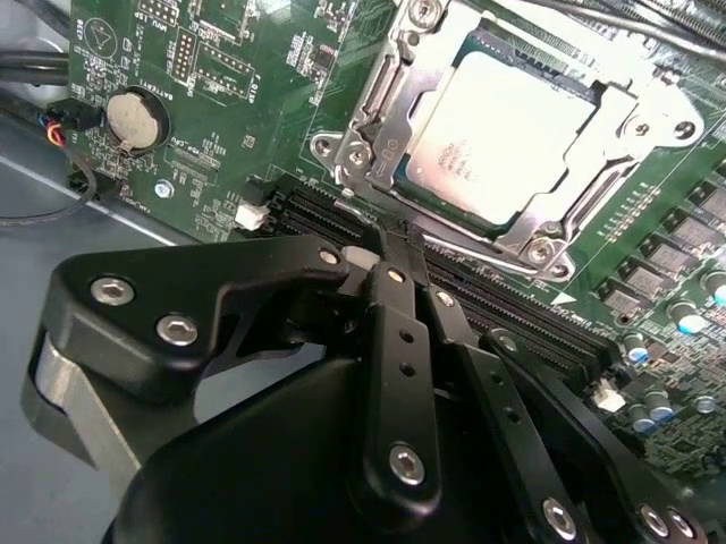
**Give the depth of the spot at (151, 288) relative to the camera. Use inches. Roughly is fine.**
3 in

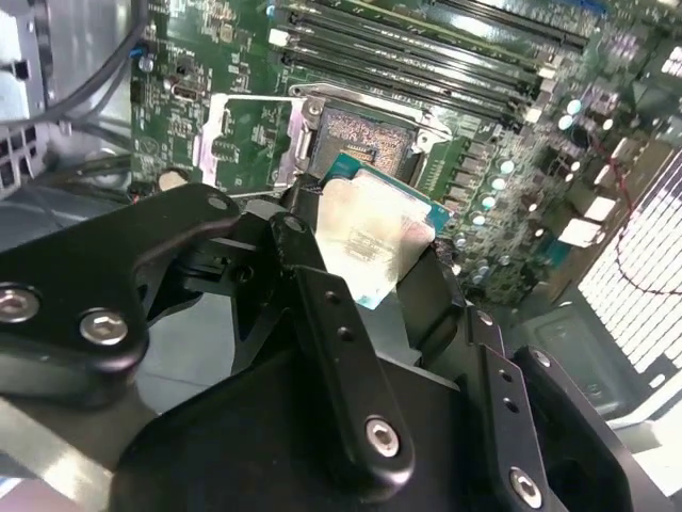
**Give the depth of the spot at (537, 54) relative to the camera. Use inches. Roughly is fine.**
9 in

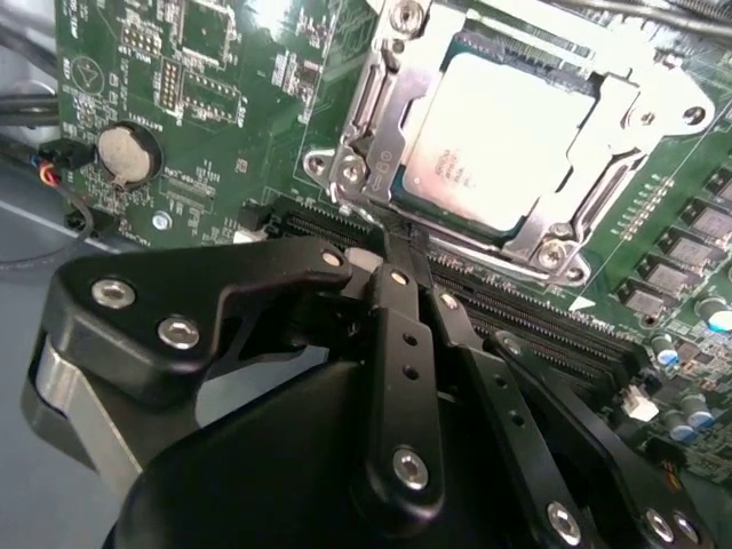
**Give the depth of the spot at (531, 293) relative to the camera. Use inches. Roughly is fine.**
6 in

